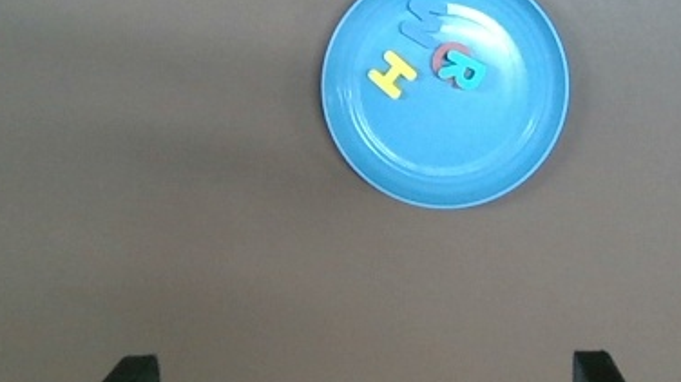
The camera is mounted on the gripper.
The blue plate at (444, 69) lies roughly 16.6 inches from the fingertips.
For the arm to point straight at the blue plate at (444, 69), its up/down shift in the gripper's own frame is 1.7 inches up.
